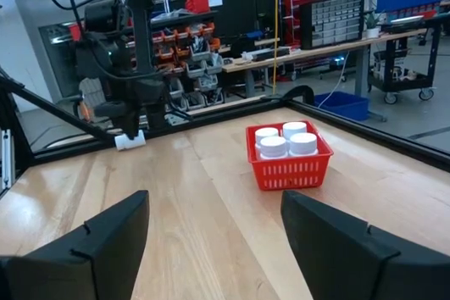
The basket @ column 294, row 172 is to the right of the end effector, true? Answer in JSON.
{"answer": true}
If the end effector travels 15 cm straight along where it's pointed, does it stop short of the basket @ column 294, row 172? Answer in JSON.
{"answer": true}
